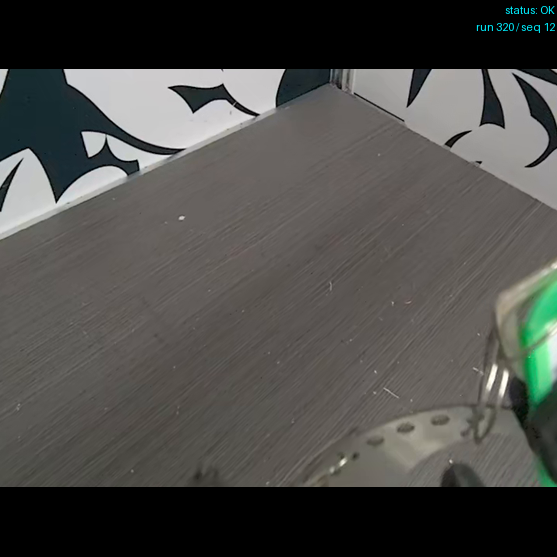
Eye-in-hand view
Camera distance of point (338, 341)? 553 millimeters.
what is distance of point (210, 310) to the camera 581 millimeters.
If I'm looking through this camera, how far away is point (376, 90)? 919 millimeters.
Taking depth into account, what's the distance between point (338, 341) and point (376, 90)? 543 millimeters.
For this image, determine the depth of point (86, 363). 541 millimeters.
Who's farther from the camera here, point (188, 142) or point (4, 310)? Point (188, 142).
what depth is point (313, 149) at 782 millimeters.
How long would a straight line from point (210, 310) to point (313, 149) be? 320 millimeters.
